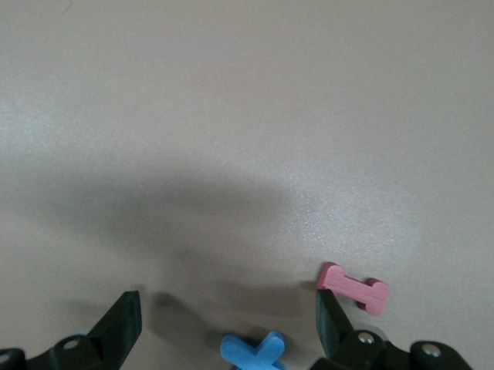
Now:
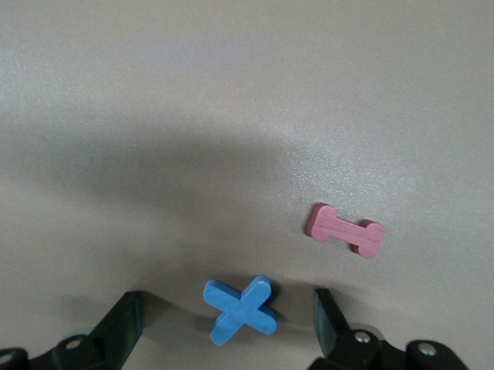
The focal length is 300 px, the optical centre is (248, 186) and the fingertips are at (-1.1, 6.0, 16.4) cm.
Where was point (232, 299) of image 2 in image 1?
[247, 354]
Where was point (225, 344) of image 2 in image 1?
out of view
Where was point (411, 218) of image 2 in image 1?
[413, 277]
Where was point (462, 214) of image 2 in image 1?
[461, 273]
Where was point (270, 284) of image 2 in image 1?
[283, 339]
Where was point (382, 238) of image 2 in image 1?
[387, 296]
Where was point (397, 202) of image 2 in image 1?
[399, 261]
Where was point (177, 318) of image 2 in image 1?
out of view
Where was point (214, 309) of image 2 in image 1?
[231, 364]
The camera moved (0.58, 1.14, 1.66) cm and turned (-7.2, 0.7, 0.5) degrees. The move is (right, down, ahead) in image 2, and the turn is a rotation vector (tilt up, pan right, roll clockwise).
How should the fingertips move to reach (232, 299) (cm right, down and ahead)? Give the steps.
Match in image 1: (247, 354)
Lens distortion: small
With the camera's turn undone = (247, 354) rotated by (7.2, -0.7, -0.5) degrees = (245, 308)
Shift in x = 245 − 232 = 13 px
Pixels from centre = 245 − 248 = -3 px
Depth = (focal length × move right − pixels from centre × move ahead) ÷ shift = (300 × 0.58 − (-3) × 1.66) ÷ 13 = (174 − (-4.98)) ÷ 13 = 178.98 ÷ 13 = 13.8 cm
Right of the camera = (x − centre x) × depth ÷ focal length = (232 − 248) × 13.8 ÷ 300 = -0.7 cm
Down from the camera = (y − centre y) × depth ÷ focal length = (299 − 186) × 13.8 ÷ 300 = 5.2 cm
From the fingertips = (right, down, depth) − fingertips = (-0.7, 5.2, 13.8) − (-1.1, 6.0, 16.4) = (0.4, -0.8, -2.6) cm
Between the fingers? maybe
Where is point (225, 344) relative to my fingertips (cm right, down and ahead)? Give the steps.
Match in image 1: out of view, so can't triangulate
Depth ≈ 14.7 cm
Right of the camera = (x − centre x) × depth ÷ focal length = (225 − 248) × 14.7 ÷ 300 = -1.1 cm
Down from the camera = (y − centre y) × depth ÷ focal length = (344 − 186) × 14.7 ÷ 300 = 7.7 cm
From the fingertips = (right, down, depth) − fingertips = (-1.1, 7.7, 14.7) − (-1.1, 6.0, 16.4) = (0.0, 1.7, -1.7) cm
Between the fingers? maybe
